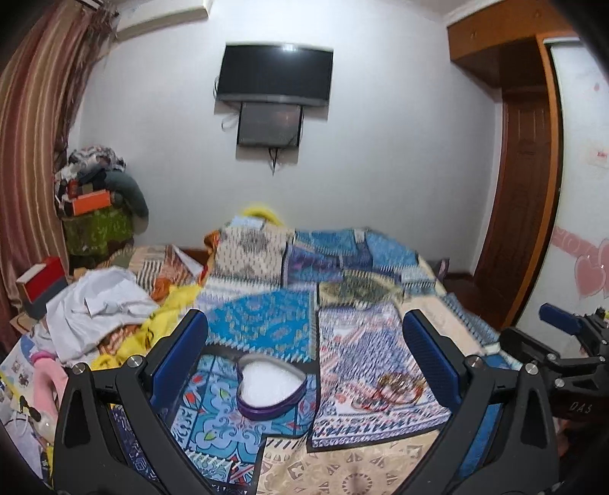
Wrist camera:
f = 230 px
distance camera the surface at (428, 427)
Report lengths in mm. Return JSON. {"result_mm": 174}
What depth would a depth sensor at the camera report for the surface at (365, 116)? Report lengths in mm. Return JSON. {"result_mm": 1418}
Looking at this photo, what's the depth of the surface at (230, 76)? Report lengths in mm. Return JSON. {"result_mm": 1167}
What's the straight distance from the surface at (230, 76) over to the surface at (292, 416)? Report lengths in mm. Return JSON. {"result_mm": 1671}
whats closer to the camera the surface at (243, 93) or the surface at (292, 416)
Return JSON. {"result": "surface at (292, 416)"}
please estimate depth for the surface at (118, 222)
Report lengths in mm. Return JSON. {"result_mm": 1214}
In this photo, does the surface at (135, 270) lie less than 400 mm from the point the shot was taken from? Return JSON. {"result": false}
